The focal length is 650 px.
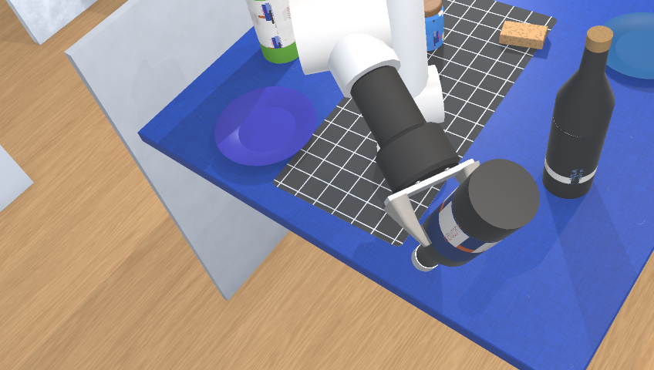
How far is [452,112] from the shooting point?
1.149 metres

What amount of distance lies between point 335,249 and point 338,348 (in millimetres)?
815

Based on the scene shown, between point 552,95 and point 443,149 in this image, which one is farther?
point 552,95

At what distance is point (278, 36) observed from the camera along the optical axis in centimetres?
124.2

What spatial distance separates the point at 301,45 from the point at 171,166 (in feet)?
2.856

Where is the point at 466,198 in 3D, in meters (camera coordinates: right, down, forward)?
(0.113, 0.011, 0.522)

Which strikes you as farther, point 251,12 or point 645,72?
point 251,12

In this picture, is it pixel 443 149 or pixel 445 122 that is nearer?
pixel 443 149

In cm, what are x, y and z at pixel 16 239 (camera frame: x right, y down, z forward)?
(-103.9, 18.2, 217.0)

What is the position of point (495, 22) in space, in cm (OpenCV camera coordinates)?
(32.9, -31.7, 126.6)

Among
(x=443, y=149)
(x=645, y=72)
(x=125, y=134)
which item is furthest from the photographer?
(x=125, y=134)

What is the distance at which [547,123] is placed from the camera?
1.102 meters

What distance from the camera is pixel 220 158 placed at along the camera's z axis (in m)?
1.175

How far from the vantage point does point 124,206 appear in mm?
2177

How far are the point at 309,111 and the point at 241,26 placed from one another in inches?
14.56

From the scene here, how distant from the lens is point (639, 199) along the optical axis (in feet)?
3.246

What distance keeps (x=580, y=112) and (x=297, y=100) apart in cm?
52.9

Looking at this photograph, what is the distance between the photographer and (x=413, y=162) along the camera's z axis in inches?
24.14

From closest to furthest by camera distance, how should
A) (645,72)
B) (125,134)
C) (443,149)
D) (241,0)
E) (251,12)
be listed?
(443,149), (645,72), (251,12), (125,134), (241,0)

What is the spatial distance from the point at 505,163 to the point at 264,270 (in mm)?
1476

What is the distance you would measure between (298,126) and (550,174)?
44.6cm

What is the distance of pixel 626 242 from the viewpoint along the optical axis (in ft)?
3.120

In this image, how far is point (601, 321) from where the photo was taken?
888 mm
